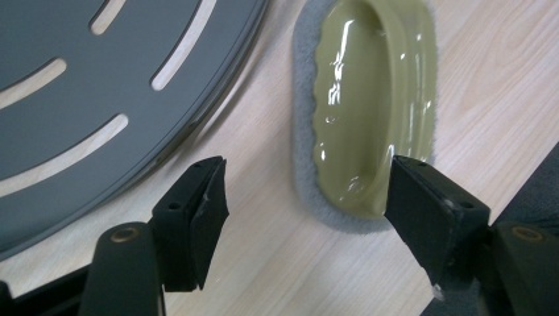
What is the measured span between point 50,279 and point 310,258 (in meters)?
0.146

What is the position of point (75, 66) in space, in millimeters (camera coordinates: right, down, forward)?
(-105, -47, 146)

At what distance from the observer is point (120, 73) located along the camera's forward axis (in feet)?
0.491

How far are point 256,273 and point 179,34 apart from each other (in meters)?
0.143

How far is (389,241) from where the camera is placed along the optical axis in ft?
0.609

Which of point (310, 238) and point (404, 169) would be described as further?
point (310, 238)

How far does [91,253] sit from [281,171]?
4.53 inches

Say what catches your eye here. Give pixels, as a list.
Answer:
- scrubber [368, 112]

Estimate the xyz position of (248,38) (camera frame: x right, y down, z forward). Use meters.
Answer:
(-0.016, -0.065, 0.156)

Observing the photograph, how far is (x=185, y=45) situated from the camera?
154 millimetres

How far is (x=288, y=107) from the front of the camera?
0.167 m

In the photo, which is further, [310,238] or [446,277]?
[310,238]

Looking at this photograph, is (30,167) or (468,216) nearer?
(468,216)

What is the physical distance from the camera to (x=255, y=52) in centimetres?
16.1

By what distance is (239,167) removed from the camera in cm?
16.5

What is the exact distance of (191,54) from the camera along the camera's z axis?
0.154 m

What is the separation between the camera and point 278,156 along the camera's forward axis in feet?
0.553

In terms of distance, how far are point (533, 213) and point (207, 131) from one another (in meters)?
0.333
